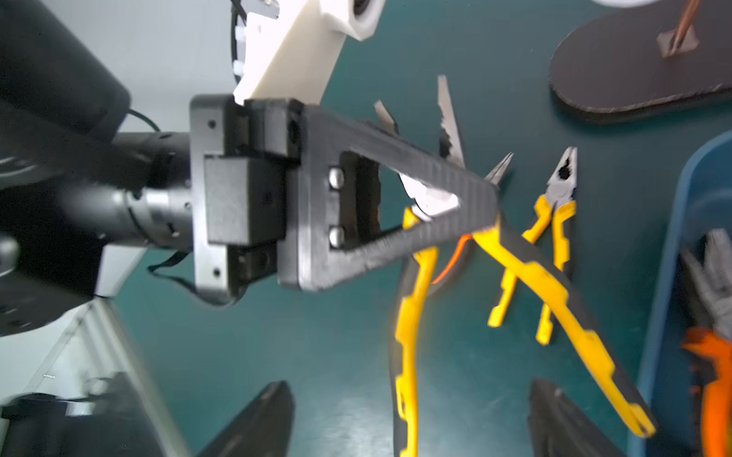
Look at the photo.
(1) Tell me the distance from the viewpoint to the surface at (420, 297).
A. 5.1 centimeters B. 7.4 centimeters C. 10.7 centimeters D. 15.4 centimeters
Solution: D
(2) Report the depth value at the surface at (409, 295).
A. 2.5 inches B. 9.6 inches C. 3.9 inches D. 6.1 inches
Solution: D
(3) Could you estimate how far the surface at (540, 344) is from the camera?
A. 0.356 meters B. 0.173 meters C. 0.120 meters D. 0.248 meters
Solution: D
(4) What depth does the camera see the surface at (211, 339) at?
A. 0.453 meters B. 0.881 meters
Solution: A
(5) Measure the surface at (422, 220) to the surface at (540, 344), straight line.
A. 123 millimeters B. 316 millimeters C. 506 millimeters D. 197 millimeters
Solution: D
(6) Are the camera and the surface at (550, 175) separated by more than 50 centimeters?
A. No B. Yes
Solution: A
